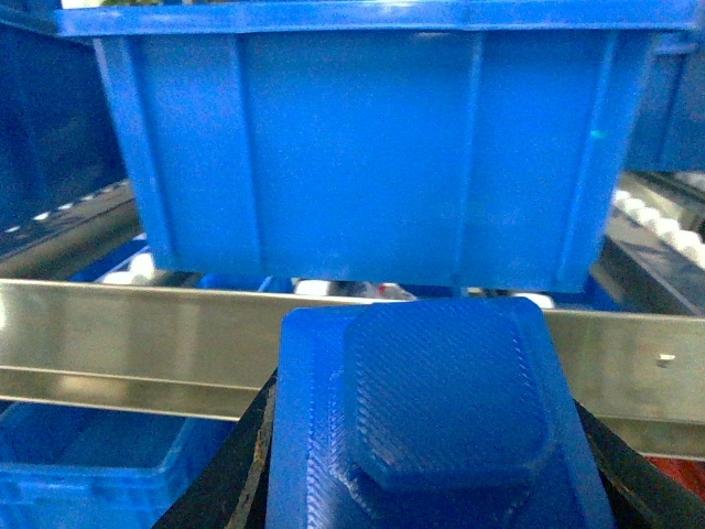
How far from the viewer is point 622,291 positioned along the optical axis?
33.2 centimetres

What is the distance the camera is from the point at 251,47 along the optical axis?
0.246m

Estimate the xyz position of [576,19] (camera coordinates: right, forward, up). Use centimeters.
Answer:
(10.6, 21.7, 12.6)

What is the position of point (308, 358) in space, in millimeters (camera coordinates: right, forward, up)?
(-8, 71, -13)

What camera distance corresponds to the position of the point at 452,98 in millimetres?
245

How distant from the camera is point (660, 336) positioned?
0.771ft

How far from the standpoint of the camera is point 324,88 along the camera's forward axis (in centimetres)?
25.1

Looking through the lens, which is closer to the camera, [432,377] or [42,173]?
[432,377]

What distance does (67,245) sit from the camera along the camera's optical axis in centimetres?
37.3

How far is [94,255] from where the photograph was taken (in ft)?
1.301

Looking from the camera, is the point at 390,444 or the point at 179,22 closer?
the point at 390,444

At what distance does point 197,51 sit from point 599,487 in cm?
27.5

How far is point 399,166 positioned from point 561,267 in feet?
0.406

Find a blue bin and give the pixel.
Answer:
[89,464]

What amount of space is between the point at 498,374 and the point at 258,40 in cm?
24.0

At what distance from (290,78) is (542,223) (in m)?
0.174

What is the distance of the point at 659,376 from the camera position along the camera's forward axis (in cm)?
24.5

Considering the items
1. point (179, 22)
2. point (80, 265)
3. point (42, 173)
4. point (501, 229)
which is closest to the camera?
point (179, 22)
